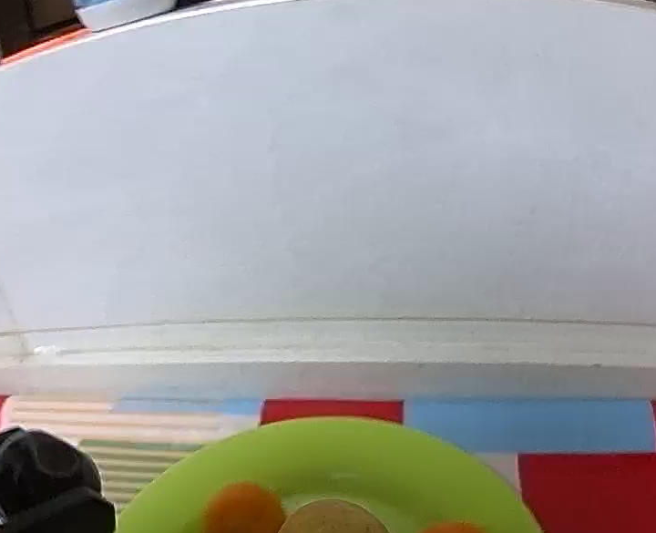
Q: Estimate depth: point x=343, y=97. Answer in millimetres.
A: Maybe 272 millimetres.
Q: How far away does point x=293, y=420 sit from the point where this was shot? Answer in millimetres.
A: Close to 323 millimetres.
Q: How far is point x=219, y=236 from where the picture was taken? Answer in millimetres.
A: Looks like 316 millimetres.
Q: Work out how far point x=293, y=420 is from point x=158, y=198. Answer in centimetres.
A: Estimated: 15.3 centimetres.
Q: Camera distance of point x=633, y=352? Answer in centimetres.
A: 30.0 centimetres from the camera.
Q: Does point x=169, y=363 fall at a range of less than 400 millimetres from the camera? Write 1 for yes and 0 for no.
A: 1
